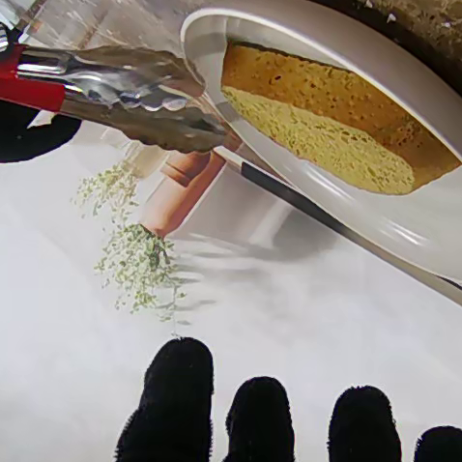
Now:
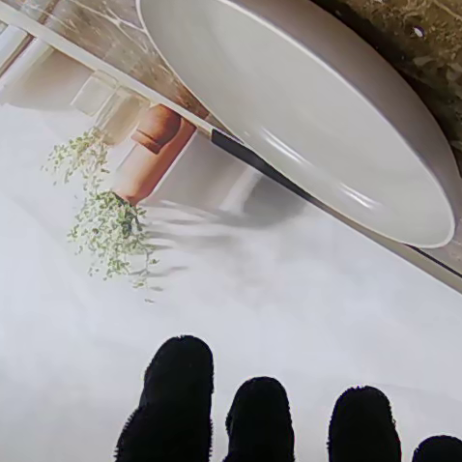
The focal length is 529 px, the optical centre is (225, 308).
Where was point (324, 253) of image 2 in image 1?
[357, 288]
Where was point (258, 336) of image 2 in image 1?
[289, 373]
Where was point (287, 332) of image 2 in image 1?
[319, 369]
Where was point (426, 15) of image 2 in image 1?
out of view
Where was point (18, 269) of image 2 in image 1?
[44, 301]
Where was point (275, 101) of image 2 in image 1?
hidden
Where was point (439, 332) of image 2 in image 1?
out of view
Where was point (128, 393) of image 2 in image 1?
hidden
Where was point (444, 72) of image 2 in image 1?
out of view
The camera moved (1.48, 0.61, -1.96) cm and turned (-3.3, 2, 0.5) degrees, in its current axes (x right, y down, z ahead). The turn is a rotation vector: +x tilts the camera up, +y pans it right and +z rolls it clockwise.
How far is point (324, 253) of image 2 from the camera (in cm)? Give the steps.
Match in image 1: (357, 288)
Lens distortion: small
Corrected for the turn = (357, 288) rotated by (3.3, -2, -0.5) degrees = (338, 257)
Parallax in x = 338 - 324 = 14 px
Pixels from centre = 338 - 225 = 113 px
Depth = (focal length · move right - pixels from centre · move ahead) / parallax = (529 · 1.48 - 113 · (-1.96)) / 14 = (782.92 - (-221.48)) / 14 = 1004.4 / 14 = 71.7 cm
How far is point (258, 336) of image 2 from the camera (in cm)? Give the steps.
Match in image 1: (289, 373)
Lens distortion: small
Corrected for the turn = (289, 373) rotated by (3.3, -2, -0.5) degrees = (270, 342)
Parallax in x = 270 - 258 = 12 px
Pixels from centre = 270 - 225 = 45 px
Depth = (focal length · move right - pixels from centre · move ahead) / parallax = (529 · 1.48 - 45 · (-1.96)) / 12 = (782.92 - (-88.2)) / 12 = 871.12 / 12 = 72.6 cm
